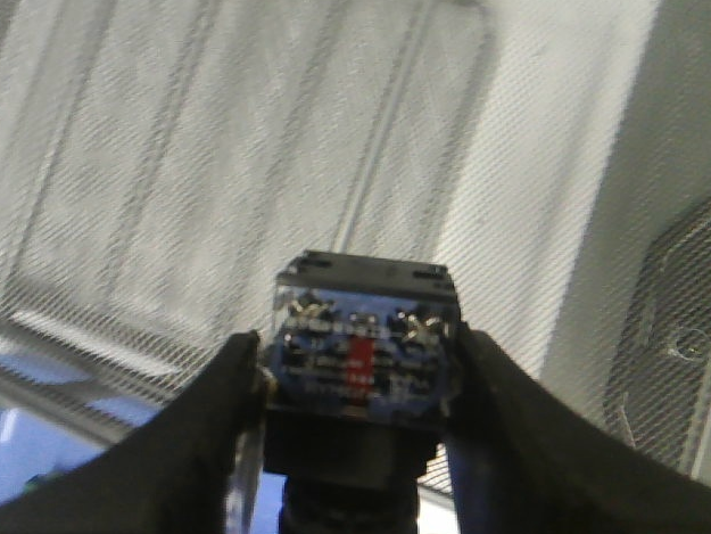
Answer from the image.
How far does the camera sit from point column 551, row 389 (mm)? It's 350 millimetres away.
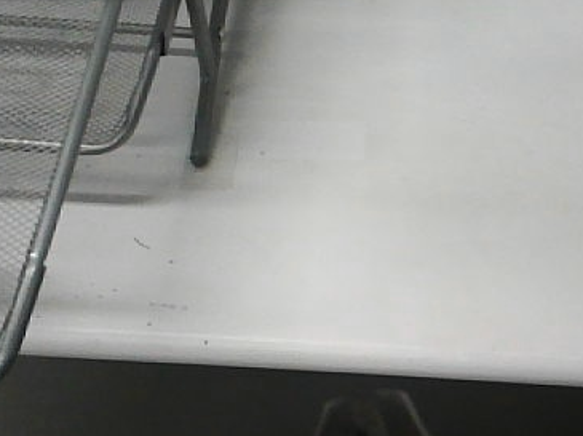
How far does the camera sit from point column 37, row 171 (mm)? It's 473 millimetres away.
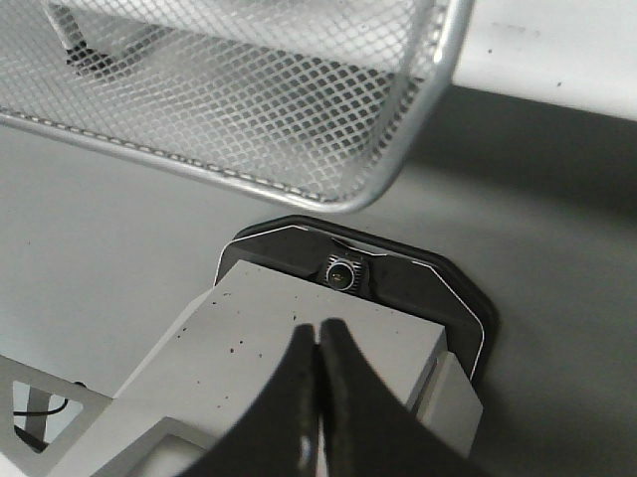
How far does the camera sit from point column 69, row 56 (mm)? It's 229 millimetres away.
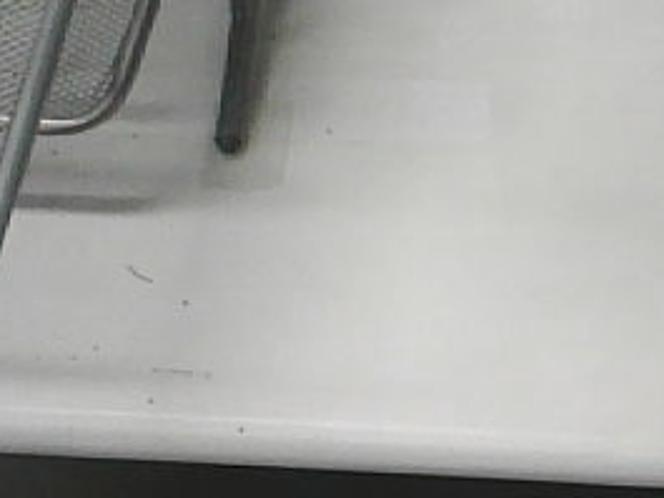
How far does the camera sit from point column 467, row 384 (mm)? It's 405 millimetres away.
